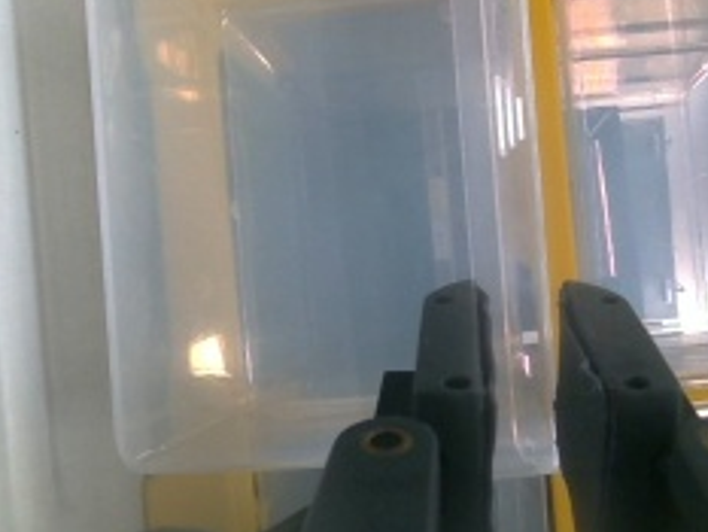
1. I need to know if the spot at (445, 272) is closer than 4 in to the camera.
No.
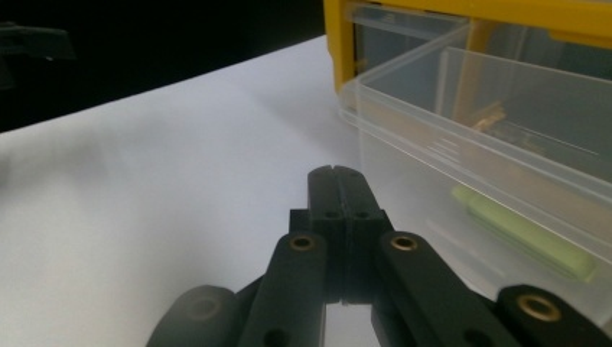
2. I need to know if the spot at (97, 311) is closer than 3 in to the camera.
No.
